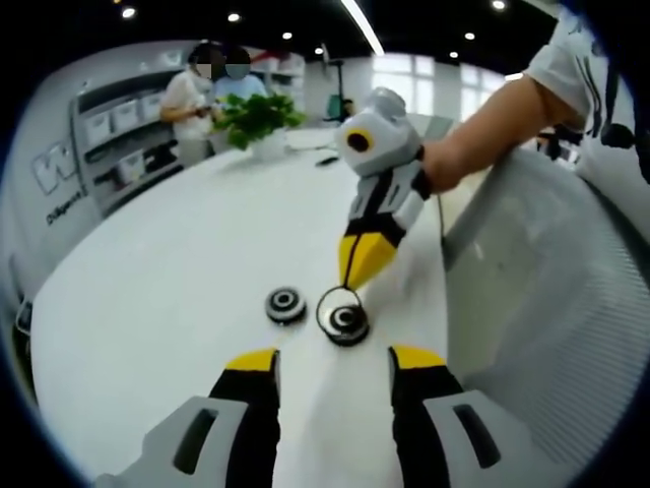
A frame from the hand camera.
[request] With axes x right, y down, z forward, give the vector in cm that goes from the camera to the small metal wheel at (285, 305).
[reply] (-4.4, 5.4, 20.3)
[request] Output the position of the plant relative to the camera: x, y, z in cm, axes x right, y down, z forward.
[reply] (-28.5, -46.9, 64.0)
